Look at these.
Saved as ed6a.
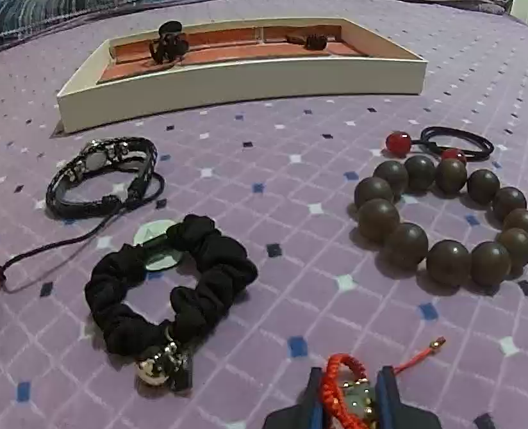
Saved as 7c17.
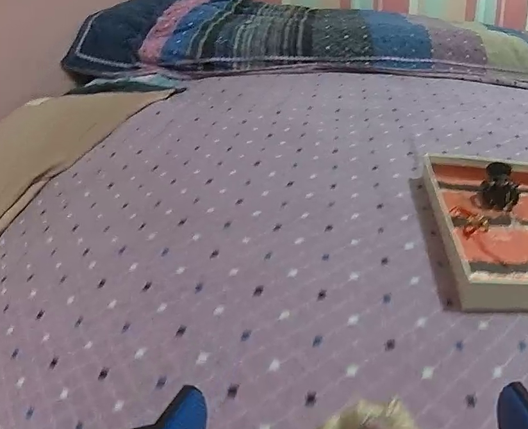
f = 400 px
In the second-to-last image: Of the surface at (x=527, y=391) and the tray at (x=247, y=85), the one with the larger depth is the tray at (x=247, y=85).
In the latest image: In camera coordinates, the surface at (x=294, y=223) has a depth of 16.4 in.
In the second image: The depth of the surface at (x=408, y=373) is 9.5 in.
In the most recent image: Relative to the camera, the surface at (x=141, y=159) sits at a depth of 24.2 in.
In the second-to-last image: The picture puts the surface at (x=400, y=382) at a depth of 4.6 in.
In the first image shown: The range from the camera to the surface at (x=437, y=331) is 5.2 in.
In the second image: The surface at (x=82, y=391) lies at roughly 10.1 in from the camera.
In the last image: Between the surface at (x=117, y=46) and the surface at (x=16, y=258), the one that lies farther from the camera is the surface at (x=117, y=46).
